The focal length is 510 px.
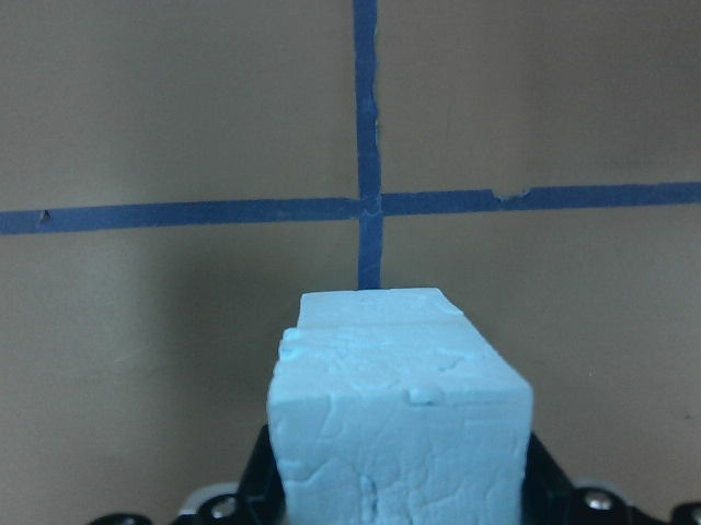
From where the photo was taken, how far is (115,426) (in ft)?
0.764

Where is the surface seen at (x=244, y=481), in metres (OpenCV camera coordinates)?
(-0.025, 0.051, 0.118)

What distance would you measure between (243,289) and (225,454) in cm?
8.0

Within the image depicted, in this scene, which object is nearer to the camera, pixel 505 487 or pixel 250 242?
pixel 505 487

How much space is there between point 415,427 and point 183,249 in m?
0.142

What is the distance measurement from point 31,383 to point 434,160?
0.673 feet

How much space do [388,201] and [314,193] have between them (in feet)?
0.105

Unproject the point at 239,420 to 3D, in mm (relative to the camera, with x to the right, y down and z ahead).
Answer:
(-53, 72, 235)

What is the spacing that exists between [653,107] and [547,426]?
0.497 ft

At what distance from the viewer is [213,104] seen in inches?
8.33

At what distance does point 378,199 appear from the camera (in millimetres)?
221

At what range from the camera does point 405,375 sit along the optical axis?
12.4 centimetres

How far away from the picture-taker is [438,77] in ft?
0.700

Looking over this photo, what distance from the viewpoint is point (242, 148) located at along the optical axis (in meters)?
0.215

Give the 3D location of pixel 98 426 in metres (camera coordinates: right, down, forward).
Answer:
(-0.117, 0.074, 0.232)

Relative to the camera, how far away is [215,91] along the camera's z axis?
0.211m

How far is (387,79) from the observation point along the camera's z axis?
0.698ft

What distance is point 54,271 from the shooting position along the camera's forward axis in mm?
220

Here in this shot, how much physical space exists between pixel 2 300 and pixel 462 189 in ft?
0.678

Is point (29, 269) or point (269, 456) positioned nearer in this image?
point (269, 456)
